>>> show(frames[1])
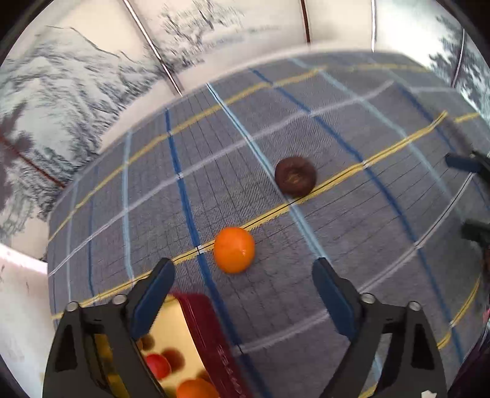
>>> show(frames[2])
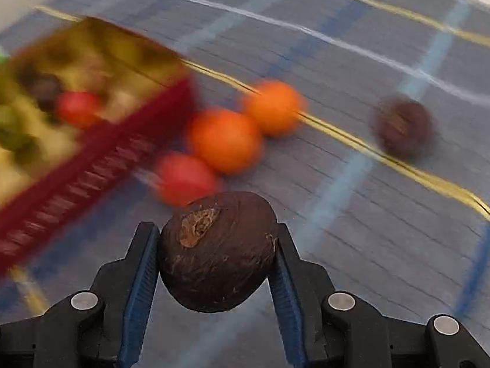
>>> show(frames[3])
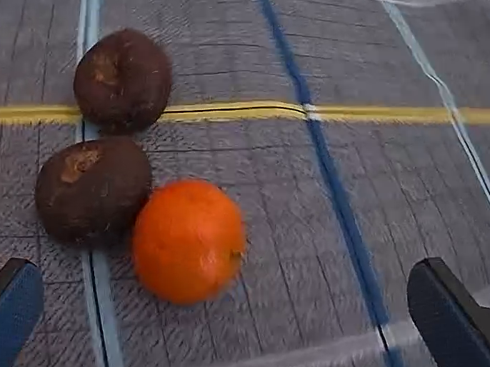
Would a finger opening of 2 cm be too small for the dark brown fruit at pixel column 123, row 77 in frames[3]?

Yes

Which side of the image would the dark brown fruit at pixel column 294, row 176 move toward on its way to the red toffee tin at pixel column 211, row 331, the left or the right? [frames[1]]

left

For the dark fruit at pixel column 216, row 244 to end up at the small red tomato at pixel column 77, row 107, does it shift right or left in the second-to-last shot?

left

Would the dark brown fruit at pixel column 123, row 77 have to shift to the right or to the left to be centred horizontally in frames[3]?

right

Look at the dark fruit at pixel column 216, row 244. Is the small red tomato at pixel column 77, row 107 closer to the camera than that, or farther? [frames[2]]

farther

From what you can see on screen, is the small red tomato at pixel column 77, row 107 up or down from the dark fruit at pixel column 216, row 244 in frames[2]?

up

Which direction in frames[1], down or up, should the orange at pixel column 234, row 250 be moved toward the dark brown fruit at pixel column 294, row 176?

up

